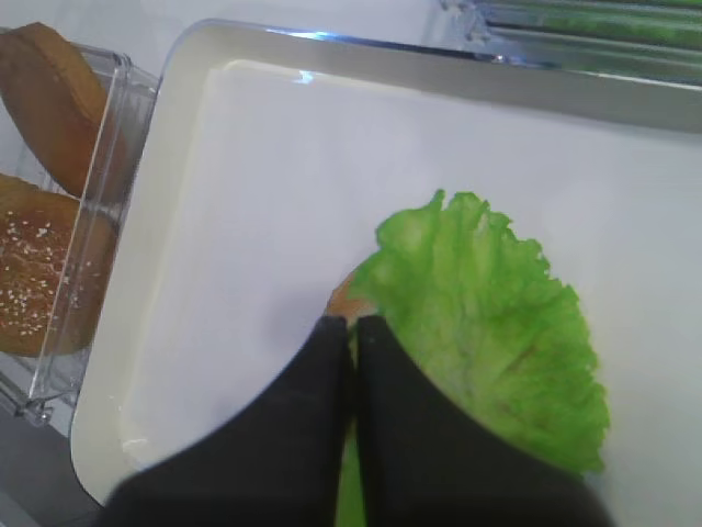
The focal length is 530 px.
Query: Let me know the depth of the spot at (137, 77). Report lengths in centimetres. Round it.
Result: 27 cm
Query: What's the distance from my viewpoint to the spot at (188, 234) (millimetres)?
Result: 296 mm
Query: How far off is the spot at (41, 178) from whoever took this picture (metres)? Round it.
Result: 0.38 m
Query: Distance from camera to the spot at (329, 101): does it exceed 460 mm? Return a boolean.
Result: false
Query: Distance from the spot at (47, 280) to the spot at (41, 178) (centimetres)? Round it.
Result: 12 cm
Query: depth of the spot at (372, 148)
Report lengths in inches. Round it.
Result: 10 in
